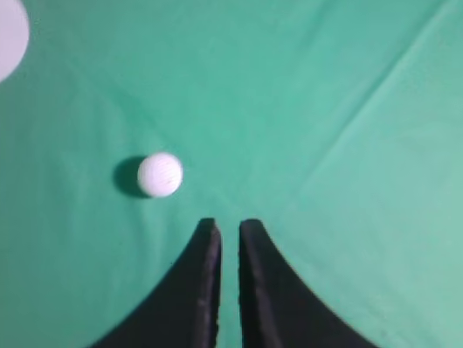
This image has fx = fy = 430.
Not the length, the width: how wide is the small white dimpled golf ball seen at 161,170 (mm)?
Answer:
40 mm
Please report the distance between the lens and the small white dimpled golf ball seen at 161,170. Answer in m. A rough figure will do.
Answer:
0.39 m
